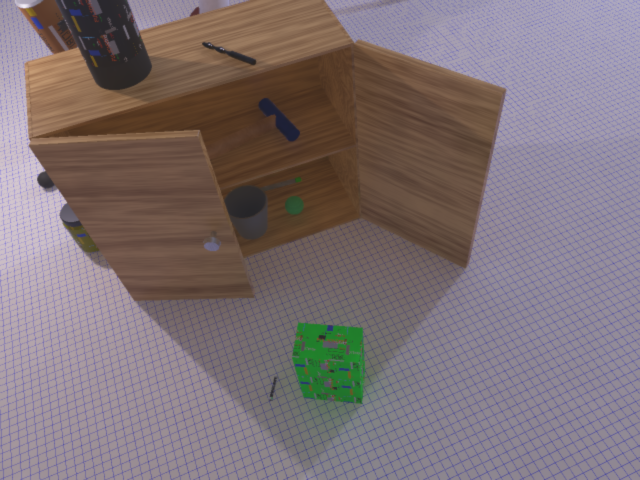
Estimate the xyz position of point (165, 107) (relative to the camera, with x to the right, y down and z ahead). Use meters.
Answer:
(-0.285, -0.244, 1.041)

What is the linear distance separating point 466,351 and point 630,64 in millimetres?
914

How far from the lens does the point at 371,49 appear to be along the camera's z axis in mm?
836

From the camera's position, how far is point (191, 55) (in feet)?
2.84

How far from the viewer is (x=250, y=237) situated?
3.805 ft

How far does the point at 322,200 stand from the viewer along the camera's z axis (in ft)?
3.99

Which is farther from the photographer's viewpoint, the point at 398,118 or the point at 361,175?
the point at 361,175

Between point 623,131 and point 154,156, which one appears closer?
point 154,156

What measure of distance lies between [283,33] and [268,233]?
42.9 cm

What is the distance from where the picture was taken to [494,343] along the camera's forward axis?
98.8 cm

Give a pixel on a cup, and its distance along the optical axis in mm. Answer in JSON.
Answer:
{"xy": [245, 207], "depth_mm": 1181}

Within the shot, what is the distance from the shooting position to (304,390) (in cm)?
93.0

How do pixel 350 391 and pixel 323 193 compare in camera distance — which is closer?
pixel 350 391

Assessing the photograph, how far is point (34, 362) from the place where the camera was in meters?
1.05

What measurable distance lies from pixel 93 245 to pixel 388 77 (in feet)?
2.30

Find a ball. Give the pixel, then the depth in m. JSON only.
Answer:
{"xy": [294, 205], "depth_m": 1.168}

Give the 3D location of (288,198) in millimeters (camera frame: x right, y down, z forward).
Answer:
(-66, -87, 1179)

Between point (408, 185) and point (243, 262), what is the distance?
1.064ft

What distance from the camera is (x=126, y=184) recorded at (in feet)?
2.73
